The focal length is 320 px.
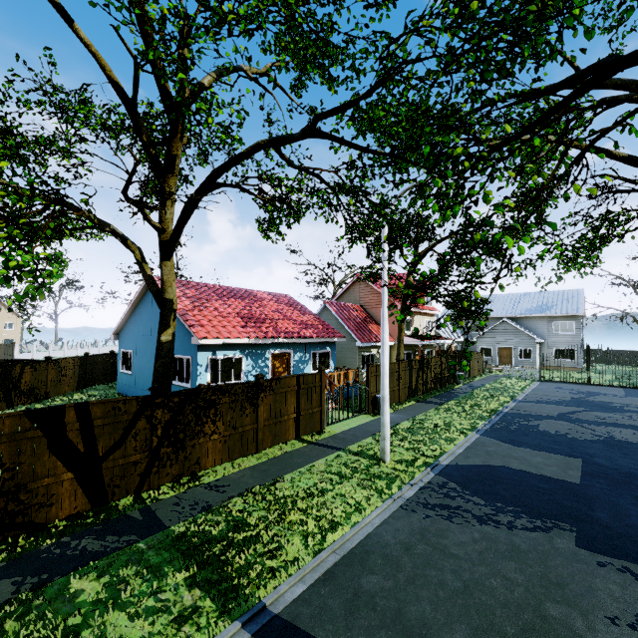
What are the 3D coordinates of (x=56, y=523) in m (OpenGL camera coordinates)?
(-5.46, -4.26, -6.63)

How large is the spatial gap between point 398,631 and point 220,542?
3.51m

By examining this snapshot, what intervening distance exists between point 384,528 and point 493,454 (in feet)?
21.1

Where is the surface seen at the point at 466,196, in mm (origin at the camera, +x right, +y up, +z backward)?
(1892, 1572, -4105)

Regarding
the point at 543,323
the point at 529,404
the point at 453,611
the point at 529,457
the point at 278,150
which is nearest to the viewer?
the point at 453,611

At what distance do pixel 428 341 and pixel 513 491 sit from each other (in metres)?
19.0

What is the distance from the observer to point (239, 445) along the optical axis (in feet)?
33.5

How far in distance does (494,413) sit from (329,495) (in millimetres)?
12660

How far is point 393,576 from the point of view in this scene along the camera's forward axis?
5.51m

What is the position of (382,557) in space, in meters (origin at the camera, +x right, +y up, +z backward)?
(1.19, -4.48, -5.98)

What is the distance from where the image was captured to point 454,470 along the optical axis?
9906 mm

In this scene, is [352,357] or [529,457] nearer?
[529,457]

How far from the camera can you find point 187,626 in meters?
4.54

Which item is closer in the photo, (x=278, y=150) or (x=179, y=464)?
(x=278, y=150)

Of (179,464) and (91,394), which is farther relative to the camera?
(91,394)

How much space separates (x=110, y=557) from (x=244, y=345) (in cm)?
1071

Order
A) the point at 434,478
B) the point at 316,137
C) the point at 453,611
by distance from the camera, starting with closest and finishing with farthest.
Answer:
the point at 453,611 → the point at 316,137 → the point at 434,478

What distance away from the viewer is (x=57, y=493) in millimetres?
6734

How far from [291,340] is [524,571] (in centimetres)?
1350

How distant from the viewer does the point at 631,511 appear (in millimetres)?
7590

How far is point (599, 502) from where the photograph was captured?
7.98 metres

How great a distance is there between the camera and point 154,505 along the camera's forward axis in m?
7.47

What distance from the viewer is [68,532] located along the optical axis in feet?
21.0
